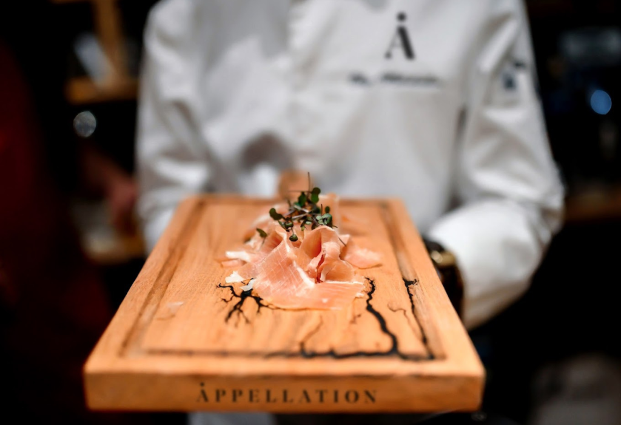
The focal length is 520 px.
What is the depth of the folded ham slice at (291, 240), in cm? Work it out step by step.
Edges: (222, 261), (381, 261)
True size: about 18.4 cm
Apparent size = 381 - 222 = 159 px
Depth = focal length * true size / apparent size = 520 * 18.4 / 159 = 60.2 cm
